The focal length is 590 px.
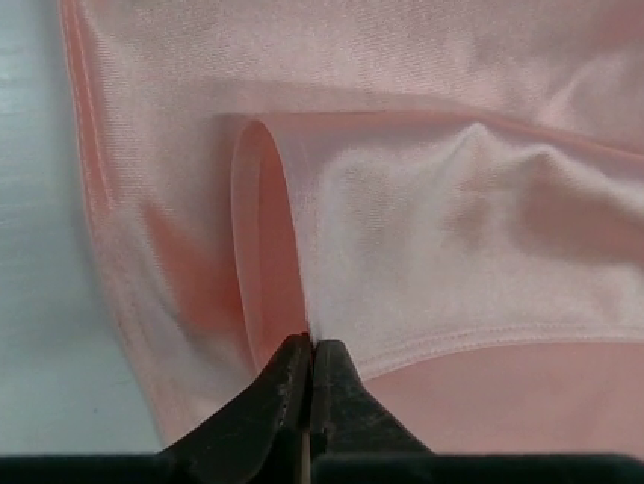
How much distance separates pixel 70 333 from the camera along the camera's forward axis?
15.9 centimetres

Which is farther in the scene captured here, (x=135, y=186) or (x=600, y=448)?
(x=600, y=448)

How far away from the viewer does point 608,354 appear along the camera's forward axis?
0.781 feet

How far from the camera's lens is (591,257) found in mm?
216

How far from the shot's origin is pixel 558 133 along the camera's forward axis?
0.640ft

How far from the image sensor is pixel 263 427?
0.09 meters

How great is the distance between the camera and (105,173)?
5.88 inches

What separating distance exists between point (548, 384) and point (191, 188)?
6.30 inches

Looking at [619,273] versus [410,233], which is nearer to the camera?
[410,233]

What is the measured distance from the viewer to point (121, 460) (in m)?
0.03

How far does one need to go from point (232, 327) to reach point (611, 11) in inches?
6.05

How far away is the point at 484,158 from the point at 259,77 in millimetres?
73

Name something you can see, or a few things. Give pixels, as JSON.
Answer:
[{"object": "cloth edge there", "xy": [316, 318]}]

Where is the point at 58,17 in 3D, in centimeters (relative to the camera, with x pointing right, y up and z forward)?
(-6.0, 5.1, 13.9)

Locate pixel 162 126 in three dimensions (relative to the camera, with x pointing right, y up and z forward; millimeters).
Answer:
(-40, 29, 153)

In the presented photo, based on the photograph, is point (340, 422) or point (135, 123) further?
point (135, 123)

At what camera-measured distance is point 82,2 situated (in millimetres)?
138

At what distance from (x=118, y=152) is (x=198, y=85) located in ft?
0.09
